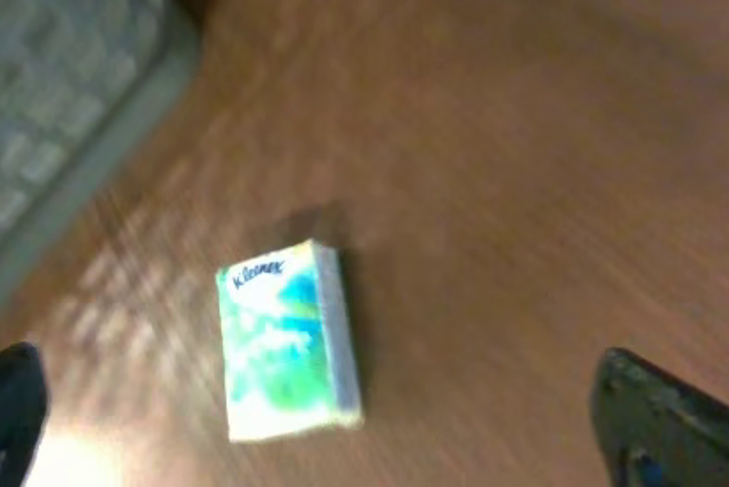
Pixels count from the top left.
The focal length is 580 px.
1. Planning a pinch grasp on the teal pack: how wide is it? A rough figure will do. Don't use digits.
six centimetres
